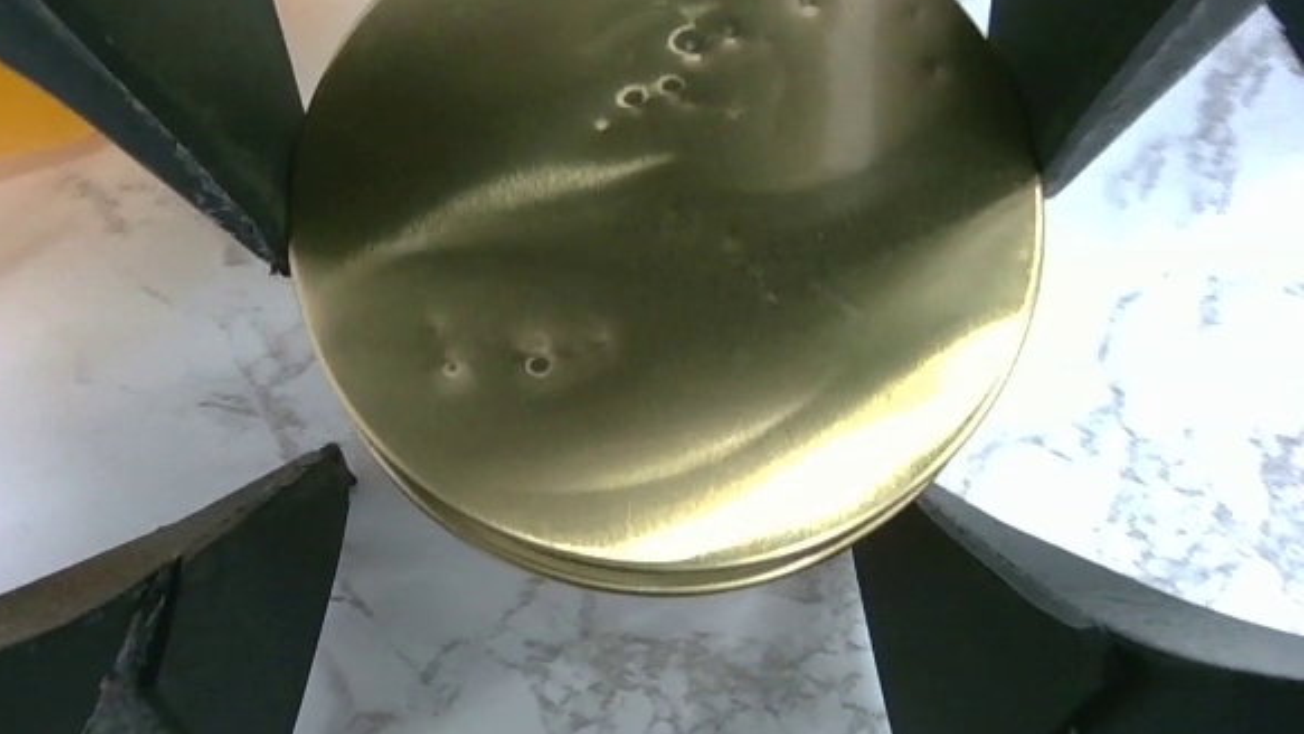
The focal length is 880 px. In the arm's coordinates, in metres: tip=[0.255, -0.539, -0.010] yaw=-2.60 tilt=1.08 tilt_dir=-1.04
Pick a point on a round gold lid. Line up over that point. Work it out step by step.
Round gold lid: pixel (665, 206)
Where the gripper would land: (591, 471)
Offset right in the image ≈ 0.007 m
Offset up in the image ≈ 0.023 m
Image right, in the arm's axes = (cos(yaw), sin(yaw)) = (cos(-2.60), sin(-2.60)) = (-0.857, -0.516)
Image up, in the arm's axes = (-sin(yaw), cos(yaw)) = (0.516, -0.857)
Move = offset right · image right + offset up · image up = 0.007 · (-0.857, -0.516) + 0.023 · (0.516, -0.857) = (0.006, -0.023) m
Goal = tip + move = (0.255, -0.539) + (0.006, -0.023) = (0.261, -0.562) m
Length of the move = √(0.006² + (-0.023)²) = 0.024 m
Lined up before moving (within 0.02 m)? 0.024 ≥ 0.02, so no
